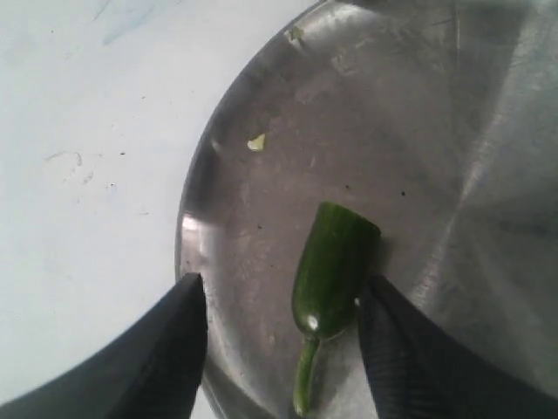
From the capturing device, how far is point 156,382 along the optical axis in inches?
3.01

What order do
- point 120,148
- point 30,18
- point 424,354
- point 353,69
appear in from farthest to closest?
point 30,18 → point 120,148 → point 353,69 → point 424,354

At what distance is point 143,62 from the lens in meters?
0.29

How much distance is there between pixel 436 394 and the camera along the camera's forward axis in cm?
6.6

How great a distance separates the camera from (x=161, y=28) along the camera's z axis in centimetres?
30.0

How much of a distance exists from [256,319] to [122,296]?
3.28 inches

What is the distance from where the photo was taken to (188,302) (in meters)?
0.10

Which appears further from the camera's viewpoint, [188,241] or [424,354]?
[188,241]

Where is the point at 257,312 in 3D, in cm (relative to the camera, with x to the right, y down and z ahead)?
(-0.9, 5.6, 19.8)

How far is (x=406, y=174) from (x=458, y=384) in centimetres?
13.6

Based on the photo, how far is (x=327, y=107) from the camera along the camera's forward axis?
0.22m

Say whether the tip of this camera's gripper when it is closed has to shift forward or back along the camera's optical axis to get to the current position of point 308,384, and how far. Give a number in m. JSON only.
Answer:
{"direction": "forward", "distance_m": 0.058}

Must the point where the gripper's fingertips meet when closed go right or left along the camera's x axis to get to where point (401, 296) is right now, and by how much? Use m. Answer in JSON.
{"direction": "right", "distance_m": 0.027}

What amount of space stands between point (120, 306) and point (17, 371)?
7.6cm

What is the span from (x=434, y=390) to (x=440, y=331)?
0.85 inches

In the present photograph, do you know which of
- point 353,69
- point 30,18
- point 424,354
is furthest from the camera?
point 30,18

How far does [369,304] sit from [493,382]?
0.04m

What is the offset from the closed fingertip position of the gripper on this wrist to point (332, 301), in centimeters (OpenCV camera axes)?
(2.0, 1.1, 4.7)

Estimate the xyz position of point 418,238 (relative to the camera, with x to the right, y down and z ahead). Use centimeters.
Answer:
(6.0, 2.1, 18.3)

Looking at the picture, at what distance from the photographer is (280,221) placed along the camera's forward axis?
0.687 ft

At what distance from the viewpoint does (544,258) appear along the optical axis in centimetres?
16.3

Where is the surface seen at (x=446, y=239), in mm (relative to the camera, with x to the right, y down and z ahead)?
(70, 20, 179)

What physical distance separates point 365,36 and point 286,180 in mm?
85

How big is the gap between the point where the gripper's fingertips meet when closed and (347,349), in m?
0.07

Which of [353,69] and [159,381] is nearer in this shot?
[159,381]

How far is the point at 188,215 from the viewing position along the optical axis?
0.754 feet
